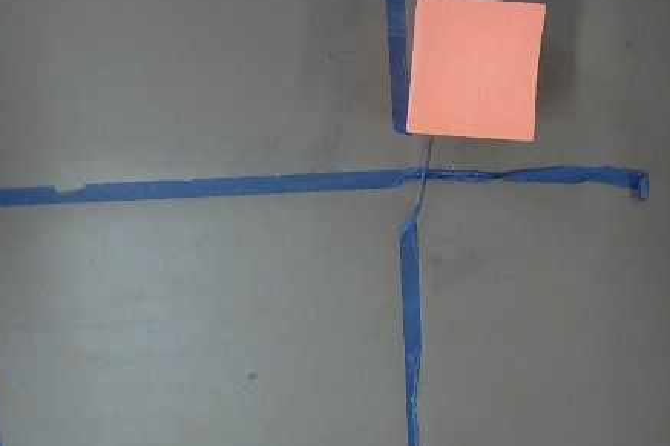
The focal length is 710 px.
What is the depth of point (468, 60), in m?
0.33
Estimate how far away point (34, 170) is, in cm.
38.2
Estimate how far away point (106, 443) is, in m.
0.41
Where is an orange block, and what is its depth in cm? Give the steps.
Position in the image: (476, 46)
Opposite edges: (470, 136), (481, 0)
Apparent span = √((481 - 470)² + (136 - 0)²) = 136 px
Real span ≈ 6.1 cm
Distance = focal length × real span / apparent span = 710 × 6.1 / 136 = 31.8 cm
